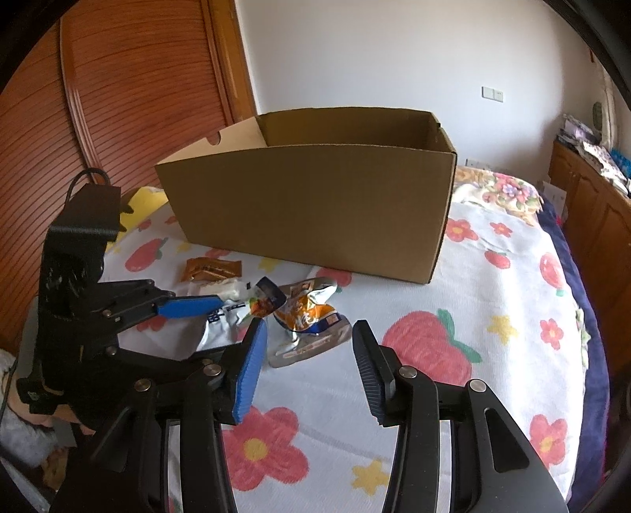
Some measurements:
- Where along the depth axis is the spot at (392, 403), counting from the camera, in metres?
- 0.066 metres.
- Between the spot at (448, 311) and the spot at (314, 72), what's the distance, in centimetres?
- 197.1 centimetres.
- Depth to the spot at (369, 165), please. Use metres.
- 0.146 metres.
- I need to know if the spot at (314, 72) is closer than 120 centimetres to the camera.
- No.
